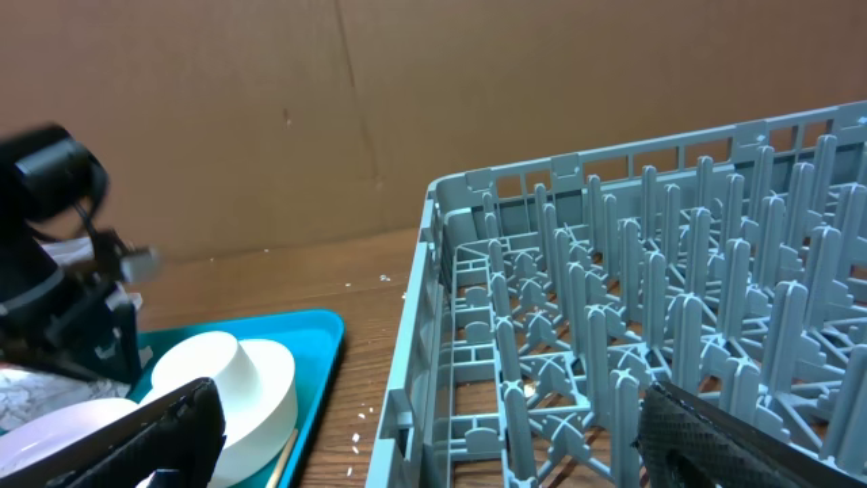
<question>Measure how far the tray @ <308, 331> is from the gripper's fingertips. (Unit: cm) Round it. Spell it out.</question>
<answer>Thirty-nine centimetres</answer>
